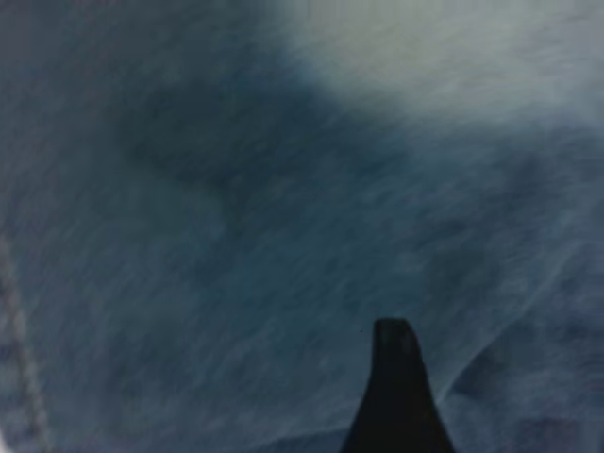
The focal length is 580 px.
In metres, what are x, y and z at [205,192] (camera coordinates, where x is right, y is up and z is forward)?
(-0.038, 0.015, 0.212)

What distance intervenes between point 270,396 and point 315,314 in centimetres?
3.6

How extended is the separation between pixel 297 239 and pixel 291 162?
0.029 metres

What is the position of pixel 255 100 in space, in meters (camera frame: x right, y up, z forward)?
(-0.020, 0.049, 0.214)

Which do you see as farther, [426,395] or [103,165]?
[103,165]

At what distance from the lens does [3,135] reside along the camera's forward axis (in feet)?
0.668

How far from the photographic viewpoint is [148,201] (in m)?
0.210

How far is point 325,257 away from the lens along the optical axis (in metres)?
0.218

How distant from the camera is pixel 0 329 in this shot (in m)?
0.208

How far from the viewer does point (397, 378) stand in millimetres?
100

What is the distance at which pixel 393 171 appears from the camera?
0.723 feet

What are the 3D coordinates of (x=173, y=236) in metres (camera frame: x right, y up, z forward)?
(-0.049, -0.001, 0.212)

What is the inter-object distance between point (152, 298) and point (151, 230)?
0.025 m

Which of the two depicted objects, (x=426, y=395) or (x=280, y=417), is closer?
(x=426, y=395)

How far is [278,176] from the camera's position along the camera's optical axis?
8.48 inches

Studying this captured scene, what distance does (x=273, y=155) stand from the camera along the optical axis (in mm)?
215

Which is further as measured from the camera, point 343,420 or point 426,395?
point 343,420

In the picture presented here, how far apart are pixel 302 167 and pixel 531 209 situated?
0.090m

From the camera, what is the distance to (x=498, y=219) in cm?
22.2

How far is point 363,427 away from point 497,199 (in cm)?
15.8

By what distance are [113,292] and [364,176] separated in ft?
0.334
